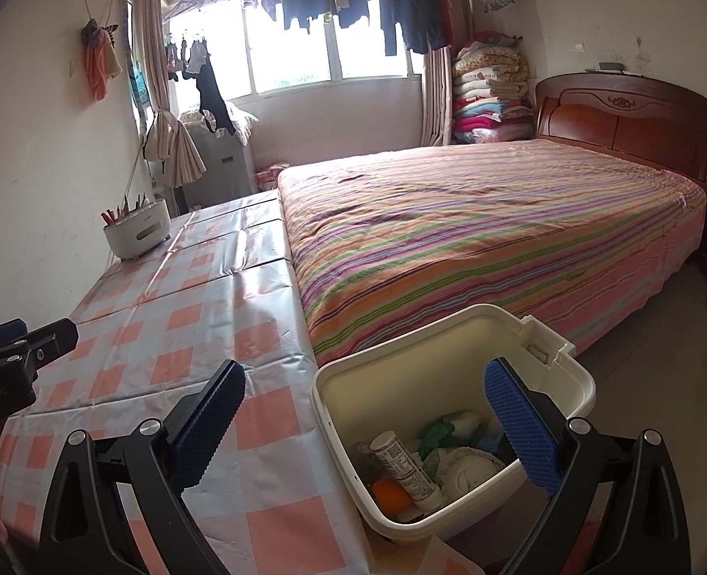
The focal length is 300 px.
At what distance from the camera does point <160, 123> appear? No need to be exact. Answer: 132 centimeters.
How far does point <386, 541> lie from the point of view of this shot? No need to be exact. Answer: 15 centimeters.
Distance, point <389, 390> to point <160, 123>? No need to be exact. Answer: 189 centimeters.
How much distance separates the camera from point <339, 351>? No need to be exact. Answer: 37 centimeters.
Which has more distance from the camera: point <241, 85> or point <389, 390>? Answer: Point <241, 85>.
If I'm looking through this camera, how far away is point <367, 250>? No need to be exact. Answer: 47 centimeters.
Where along the depth axis is point <293, 75>, counting from the camera? No need to be exact. Answer: 224 centimeters.
